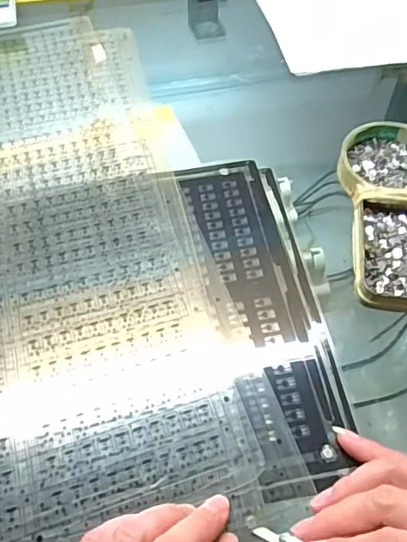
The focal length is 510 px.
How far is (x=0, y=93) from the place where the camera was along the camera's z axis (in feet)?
1.59

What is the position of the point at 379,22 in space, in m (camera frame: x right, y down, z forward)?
(0.206, -0.291, 0.590)

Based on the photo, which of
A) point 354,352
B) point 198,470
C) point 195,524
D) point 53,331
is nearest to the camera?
point 195,524

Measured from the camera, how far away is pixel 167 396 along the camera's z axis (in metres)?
0.31

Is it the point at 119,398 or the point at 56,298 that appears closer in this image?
the point at 119,398

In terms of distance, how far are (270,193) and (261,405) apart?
0.17 meters

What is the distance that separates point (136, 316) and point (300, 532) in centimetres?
15.9

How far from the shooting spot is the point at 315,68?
0.51m

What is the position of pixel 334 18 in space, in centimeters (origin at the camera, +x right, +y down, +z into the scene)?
(15.6, -30.0, 60.0)

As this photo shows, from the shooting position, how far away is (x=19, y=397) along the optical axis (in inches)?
12.16

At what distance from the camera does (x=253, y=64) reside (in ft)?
2.39

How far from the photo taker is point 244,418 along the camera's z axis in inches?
11.78

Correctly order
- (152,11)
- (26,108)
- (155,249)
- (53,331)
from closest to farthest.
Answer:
(53,331) → (155,249) → (26,108) → (152,11)

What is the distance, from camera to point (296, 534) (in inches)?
10.17

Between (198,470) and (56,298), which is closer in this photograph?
(198,470)

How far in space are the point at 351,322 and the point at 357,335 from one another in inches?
0.57

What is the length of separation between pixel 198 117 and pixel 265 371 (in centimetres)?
48.3

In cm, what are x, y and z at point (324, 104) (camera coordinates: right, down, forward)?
(17.9, -24.7, 75.1)

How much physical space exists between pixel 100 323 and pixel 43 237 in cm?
8.9

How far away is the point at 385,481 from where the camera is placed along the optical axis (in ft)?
0.82

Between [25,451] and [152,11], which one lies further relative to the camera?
[152,11]

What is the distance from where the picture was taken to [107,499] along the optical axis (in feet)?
0.91

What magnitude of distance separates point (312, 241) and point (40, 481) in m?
0.41
